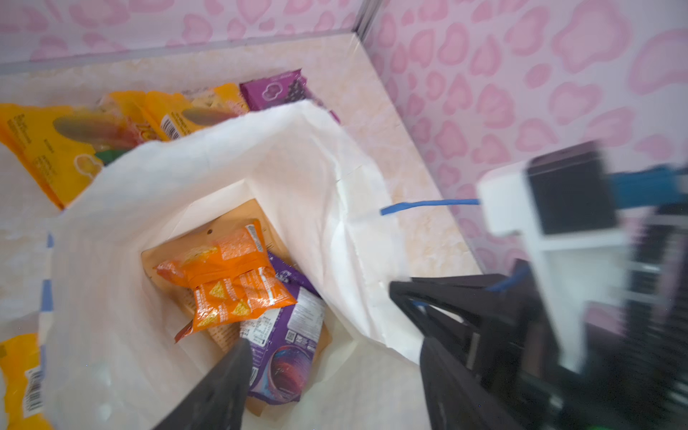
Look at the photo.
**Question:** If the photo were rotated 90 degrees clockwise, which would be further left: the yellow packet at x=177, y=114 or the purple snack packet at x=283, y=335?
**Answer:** the purple snack packet

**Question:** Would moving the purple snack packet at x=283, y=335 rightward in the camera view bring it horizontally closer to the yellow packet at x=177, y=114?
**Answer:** no

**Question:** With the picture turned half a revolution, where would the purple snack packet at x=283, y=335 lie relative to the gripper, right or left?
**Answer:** right

